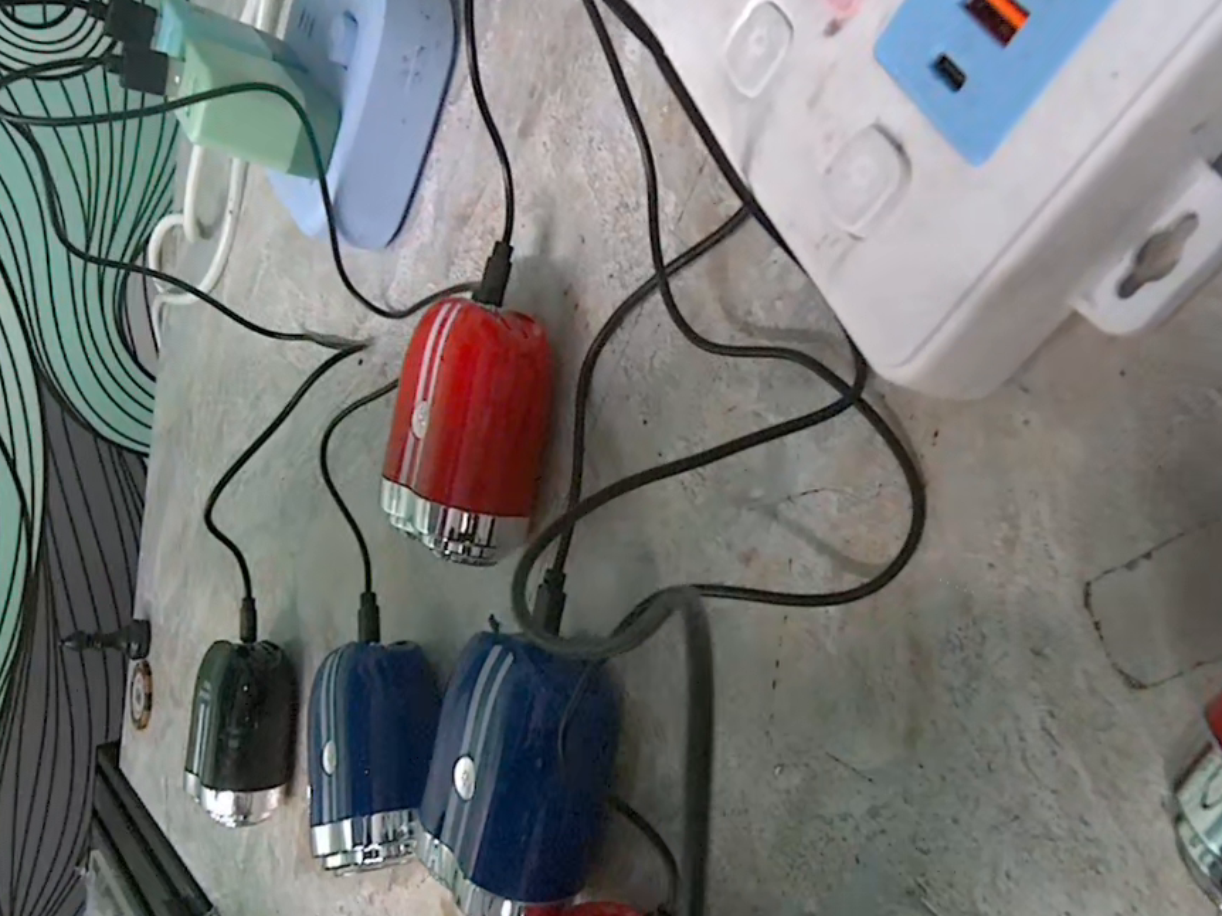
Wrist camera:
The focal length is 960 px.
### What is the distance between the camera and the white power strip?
approx. 15.1 centimeters

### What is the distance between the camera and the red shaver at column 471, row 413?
approx. 26.7 centimeters

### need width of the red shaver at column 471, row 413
approx. 4.5 centimeters

